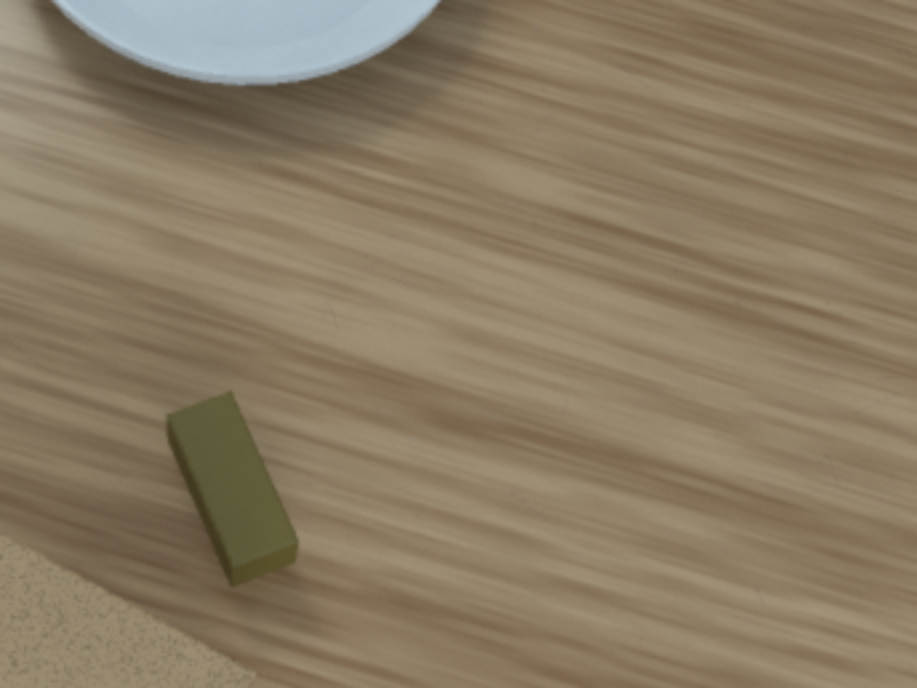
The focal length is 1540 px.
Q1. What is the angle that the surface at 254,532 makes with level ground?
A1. Around 0°

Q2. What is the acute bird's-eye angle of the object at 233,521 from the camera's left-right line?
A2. Around 64°

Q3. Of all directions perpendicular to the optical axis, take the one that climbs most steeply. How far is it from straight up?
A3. Around 63°

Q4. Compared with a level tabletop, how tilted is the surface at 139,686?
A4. Around 0°

